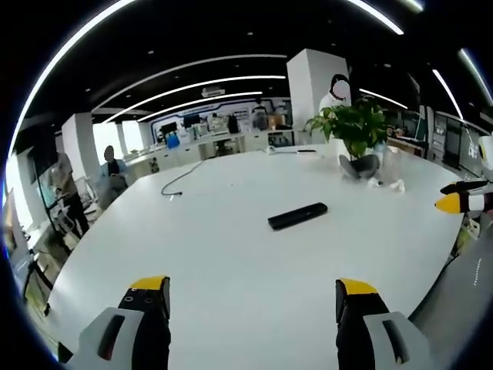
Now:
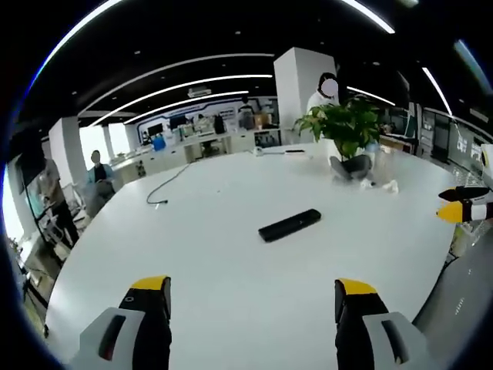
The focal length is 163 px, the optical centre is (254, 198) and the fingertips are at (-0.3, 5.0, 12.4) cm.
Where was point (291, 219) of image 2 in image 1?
[299, 210]
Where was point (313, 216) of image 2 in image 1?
[319, 209]
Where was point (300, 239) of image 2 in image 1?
[307, 230]
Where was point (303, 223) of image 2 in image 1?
[310, 215]
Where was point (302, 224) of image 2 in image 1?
[309, 215]
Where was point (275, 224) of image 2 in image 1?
[284, 214]
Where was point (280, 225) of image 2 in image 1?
[288, 215]
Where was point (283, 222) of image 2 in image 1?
[291, 213]
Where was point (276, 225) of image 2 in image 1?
[285, 215]
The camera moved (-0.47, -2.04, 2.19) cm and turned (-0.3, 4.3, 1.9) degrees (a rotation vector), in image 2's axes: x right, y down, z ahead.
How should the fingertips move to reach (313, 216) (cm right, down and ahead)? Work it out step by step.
Same point in image 1: (319, 209)
Lens distortion: small
Without the rotation = (319, 209) rotated by (0.3, -4.3, -1.9) degrees = (305, 206)
Shift in y = 206 - 216 = -10 px
Pixels from centre = 206 - 198 = 8 px
Depth = (focal length * move down - pixels from centre * move ahead) / shift = (163 * (-2.04) - 8 * 2.19) / (-10) = (-332.52 - 17.52) / (-10) = -350.04 / (-10) = 35.0 cm
Right of the camera ~ 13.2 cm
Down from the camera ~ 4.3 cm
Offset = (right, down, depth) - fingertips = (13.2, 4.3, 35.0) - (-0.3, 5.0, 12.4) = (13.5, -0.7, 22.6) cm
Would closing now pinch that exact spot? no
